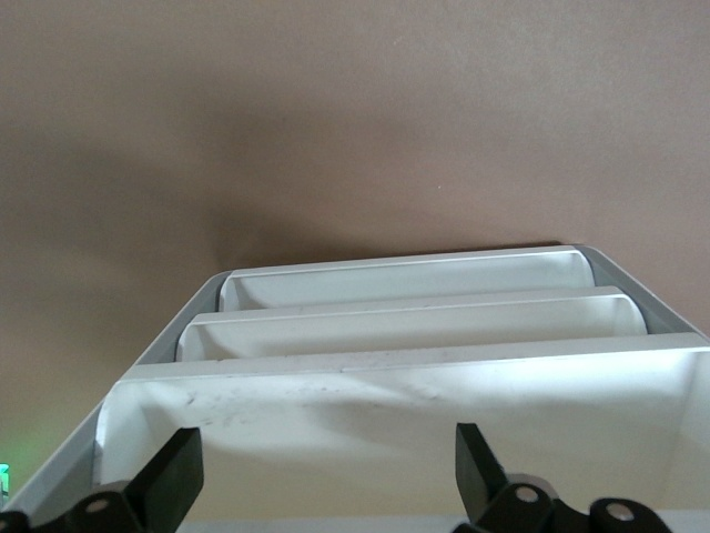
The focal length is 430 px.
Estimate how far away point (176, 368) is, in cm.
19.5
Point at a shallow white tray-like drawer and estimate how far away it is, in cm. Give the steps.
Location: (558, 267)
Edge pixels: (222, 290), (588, 265)
Apparent size = sqrt((588 - 222)^2 + (290 - 265)^2) = 367 px
Actual size ≈ 25.2 cm
Depth = focal length * actual size / apparent size = 430 * 25.2 / 367 = 29.5 cm
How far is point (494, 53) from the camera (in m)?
0.260
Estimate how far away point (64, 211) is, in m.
0.317
